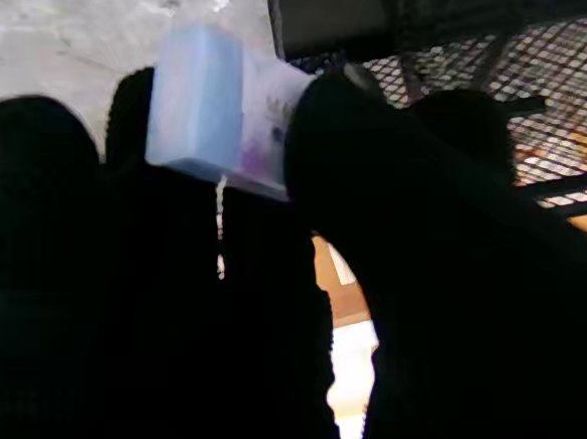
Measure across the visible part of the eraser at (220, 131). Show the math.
True size ~ 2.2 cm
Edge pixels: (207, 181), (245, 44)
Size in pixels = sqrt((245 - 207)**2 + (181 - 44)**2) = 142 px
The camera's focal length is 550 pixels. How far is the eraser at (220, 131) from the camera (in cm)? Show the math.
Distance = focal length * true size / size in pixels = 550 * 2.2 / 142 = 8.5 cm
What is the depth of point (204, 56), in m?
0.083
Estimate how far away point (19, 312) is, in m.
0.070
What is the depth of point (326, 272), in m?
0.425
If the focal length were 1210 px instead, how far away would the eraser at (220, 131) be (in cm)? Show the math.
Distance = focal length * true size / size in pixels = 1210 * 2.2 / 142 = 18.7 cm
